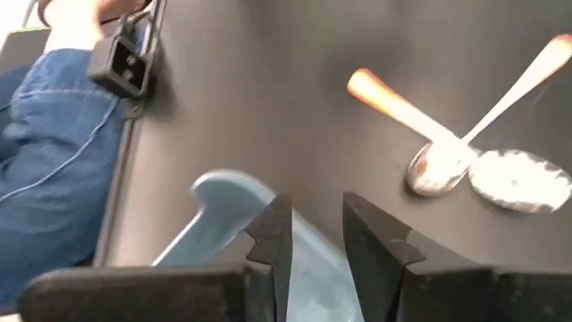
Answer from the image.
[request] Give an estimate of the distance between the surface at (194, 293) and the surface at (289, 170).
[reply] Somewhere around 23.6 cm.
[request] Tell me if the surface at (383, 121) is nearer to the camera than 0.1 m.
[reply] no
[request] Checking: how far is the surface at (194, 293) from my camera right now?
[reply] Approximately 3.6 cm.
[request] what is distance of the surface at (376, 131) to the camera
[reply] Approximately 26.1 cm.
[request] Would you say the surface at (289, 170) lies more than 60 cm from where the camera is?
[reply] no
